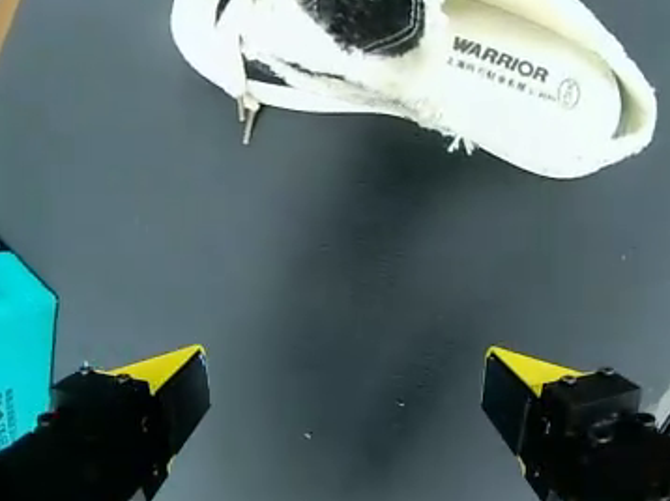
I'd like the distance from the camera to the spot at x=480, y=45. In millimetres, please.
170 mm

Which is closer to the camera if you compare the shoe at pixel x=429, y=38 and the spot at x=85, y=279?
the shoe at pixel x=429, y=38

The spot at x=661, y=202: more than 280 mm from the lens or not? Yes or no?
no

Where along the depth axis is the spot at x=453, y=356, counting from the camera? In millimetres, please.
226 mm

Depth to the spot at x=234, y=372, please. In millimetres, please.
259 mm

what depth is the spot at x=233, y=415 at
In millimetres, please.
266 mm

Less than 350 mm between the lens and the spot at x=611, y=4? Yes or no?
yes

how far apart the shoe at pixel x=429, y=38 and the spot at x=85, y=279
In millimetres, please.
304 mm

